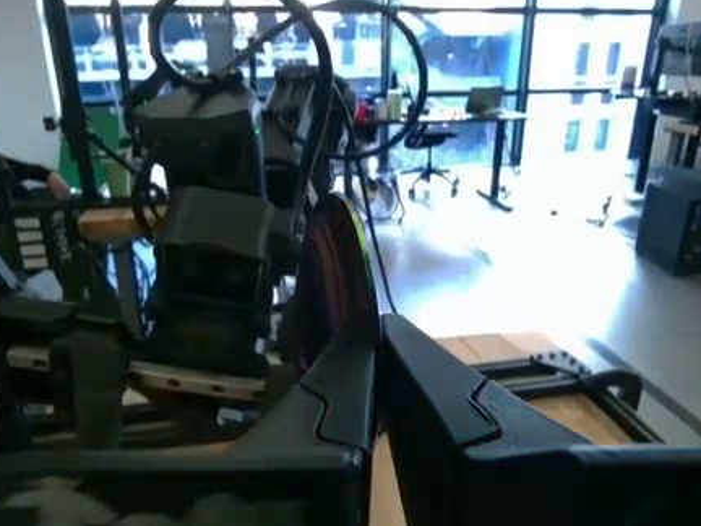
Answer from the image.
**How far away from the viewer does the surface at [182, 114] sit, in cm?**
About 25.9 centimeters

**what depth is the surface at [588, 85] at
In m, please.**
About 4.950 meters

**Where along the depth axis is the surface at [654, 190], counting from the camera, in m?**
About 3.339 meters

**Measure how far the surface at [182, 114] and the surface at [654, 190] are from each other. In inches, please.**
About 145.1 inches

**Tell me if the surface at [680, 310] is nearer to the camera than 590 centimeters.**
Yes

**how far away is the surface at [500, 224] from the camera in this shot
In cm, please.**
About 413.1 centimeters

